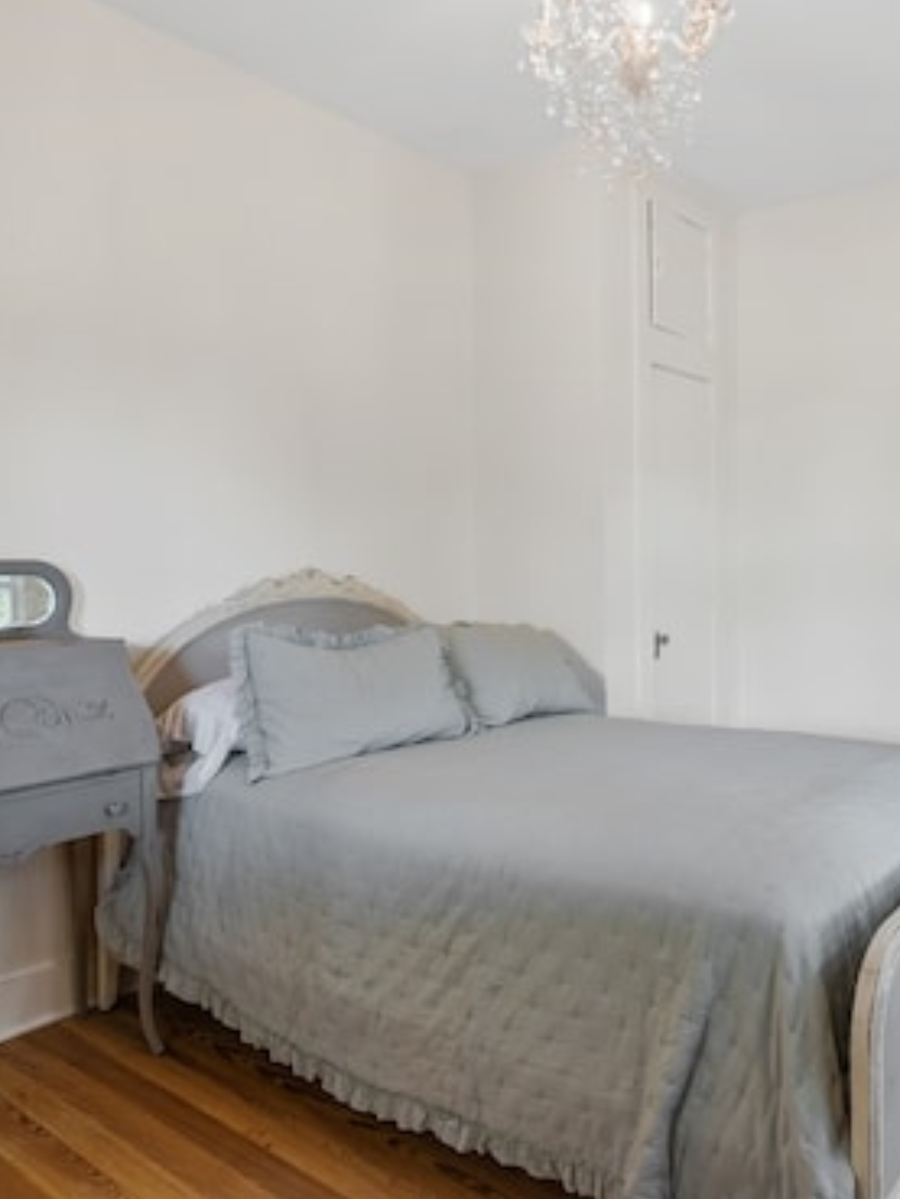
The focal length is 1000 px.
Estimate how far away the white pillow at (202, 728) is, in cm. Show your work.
Endpoints: (217, 679), (217, 768)
Actual span ≈ 22.1 cm
Span in pixels = 768 − 679 = 89 px
Depth = focal length × actual span ÷ span in pixels = 1000 × 22.1 ÷ 89 = 248.3 cm
